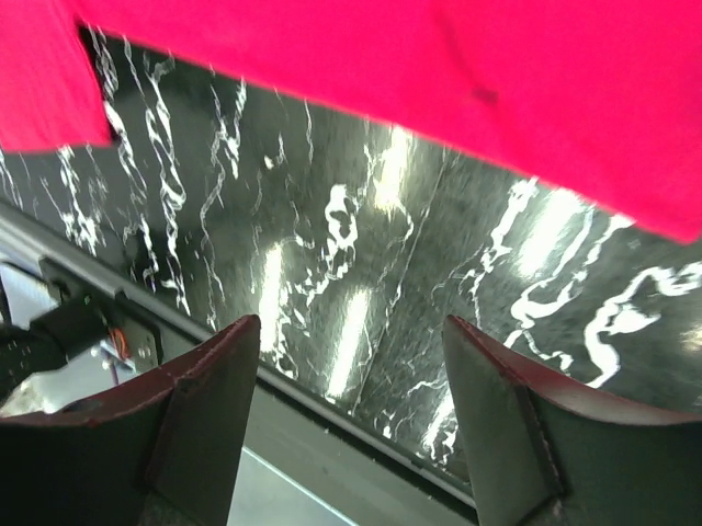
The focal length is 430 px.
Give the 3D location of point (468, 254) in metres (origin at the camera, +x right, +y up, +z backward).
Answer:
(0.066, 0.007, -0.248)

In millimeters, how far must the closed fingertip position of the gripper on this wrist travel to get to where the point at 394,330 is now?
160

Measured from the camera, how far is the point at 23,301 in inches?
24.41

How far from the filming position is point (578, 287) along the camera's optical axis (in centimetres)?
22.6

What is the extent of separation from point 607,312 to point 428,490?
0.785ft

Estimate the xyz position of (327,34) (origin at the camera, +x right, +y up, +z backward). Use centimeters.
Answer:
(-1.5, 12.3, -22.5)

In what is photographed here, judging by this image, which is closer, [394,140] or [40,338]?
[394,140]

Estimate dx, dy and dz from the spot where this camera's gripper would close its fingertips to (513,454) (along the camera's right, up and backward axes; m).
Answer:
(0.033, -0.017, 0.066)

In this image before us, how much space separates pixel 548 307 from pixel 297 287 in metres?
0.18

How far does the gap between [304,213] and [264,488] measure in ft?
1.32

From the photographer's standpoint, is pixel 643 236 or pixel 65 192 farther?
pixel 65 192

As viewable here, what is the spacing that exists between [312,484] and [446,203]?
0.37m

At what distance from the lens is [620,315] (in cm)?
22.2

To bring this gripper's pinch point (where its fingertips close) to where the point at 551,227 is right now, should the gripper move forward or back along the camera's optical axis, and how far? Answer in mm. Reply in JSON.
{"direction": "forward", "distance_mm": 69}

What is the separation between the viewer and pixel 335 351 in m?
0.35

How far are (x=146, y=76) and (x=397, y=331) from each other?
0.839ft

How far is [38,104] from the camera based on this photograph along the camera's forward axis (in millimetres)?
382

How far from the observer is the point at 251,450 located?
49.8 centimetres

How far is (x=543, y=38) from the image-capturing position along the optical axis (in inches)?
7.13

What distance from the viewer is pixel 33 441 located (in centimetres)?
4.5

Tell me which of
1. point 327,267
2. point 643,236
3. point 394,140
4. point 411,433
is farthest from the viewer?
point 411,433

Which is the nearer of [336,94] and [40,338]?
[336,94]

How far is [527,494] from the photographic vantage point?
0.08 metres

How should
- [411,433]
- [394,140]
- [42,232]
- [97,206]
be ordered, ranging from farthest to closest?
[42,232] > [97,206] > [411,433] > [394,140]

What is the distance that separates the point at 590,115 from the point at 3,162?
57.0 centimetres

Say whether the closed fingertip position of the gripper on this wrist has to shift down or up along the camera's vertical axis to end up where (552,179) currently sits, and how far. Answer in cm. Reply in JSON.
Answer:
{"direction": "up", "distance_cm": 6.2}

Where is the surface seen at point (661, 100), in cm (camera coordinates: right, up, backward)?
(12.4, 6.8, -17.2)
